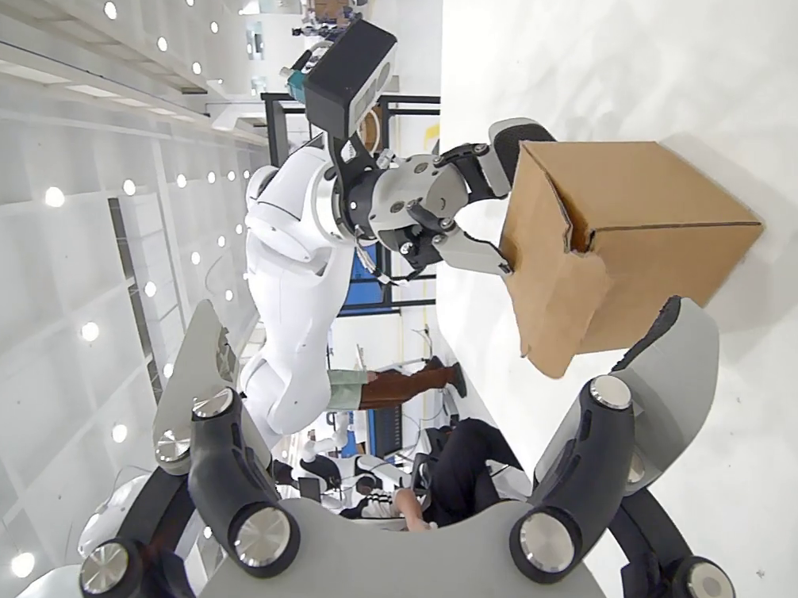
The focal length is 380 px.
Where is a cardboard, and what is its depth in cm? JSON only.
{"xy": [611, 230], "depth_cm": 14.7}
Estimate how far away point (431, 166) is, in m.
0.27
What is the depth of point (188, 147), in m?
5.01
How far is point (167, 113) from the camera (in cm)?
445.5
